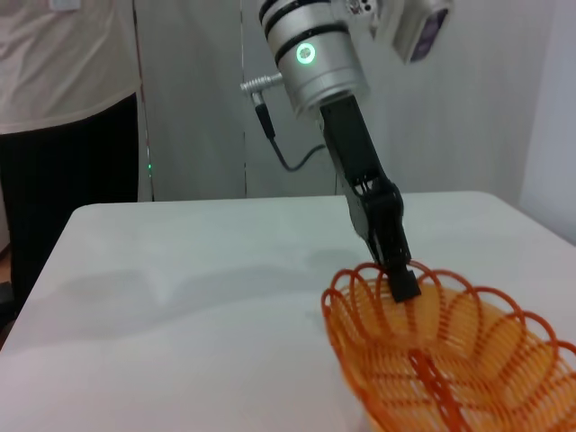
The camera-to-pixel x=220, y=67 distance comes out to 67.3 inches.
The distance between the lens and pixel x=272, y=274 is 22.6 inches.
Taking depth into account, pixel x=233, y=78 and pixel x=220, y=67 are 2.1 inches apart.
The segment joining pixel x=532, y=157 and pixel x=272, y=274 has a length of 17.3 inches.
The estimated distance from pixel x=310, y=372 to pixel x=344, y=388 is 1.2 inches.
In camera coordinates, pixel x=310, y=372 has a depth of 16.9 inches.
